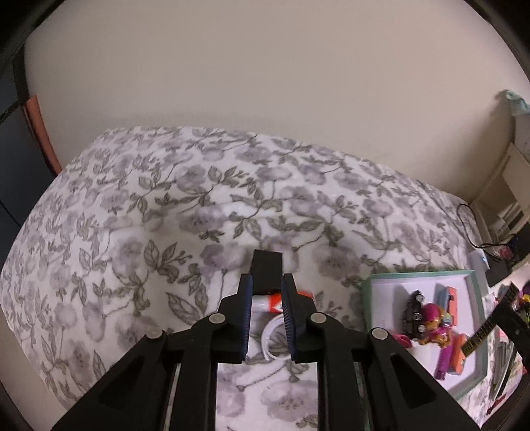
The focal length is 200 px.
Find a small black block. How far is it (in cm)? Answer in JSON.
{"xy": [267, 270], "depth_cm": 23.7}
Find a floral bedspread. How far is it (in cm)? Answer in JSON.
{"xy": [199, 205], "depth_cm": 32.1}
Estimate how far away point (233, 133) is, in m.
0.461
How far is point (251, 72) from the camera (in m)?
0.367
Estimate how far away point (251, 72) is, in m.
0.367
